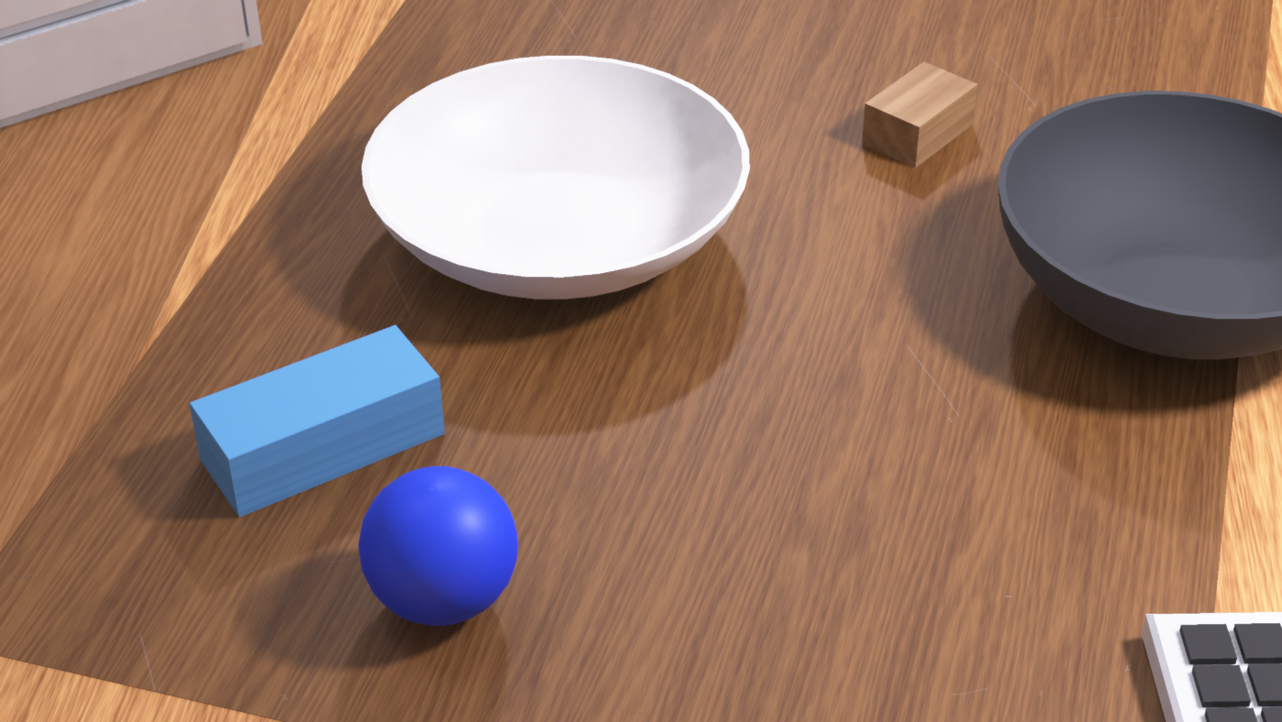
In three-dimensional space, how far apart are the surface at (979, 77) and the surface at (1256, 173)? No need to be exact. -> 6 inches
In three-dimensional space, how far apart are the bowl @ (1154, 219) and the ball @ (438, 546)? No need to be exact. -> 15 inches
In three-dimensional space, how far apart are the surface at (287, 384) and the block @ (918, 114)? No need to be exact. -> 13 inches
In three-dimensional space, how far apart are the surface at (526, 113) and the surface at (949, 538)? No need to be exact. -> 12 inches
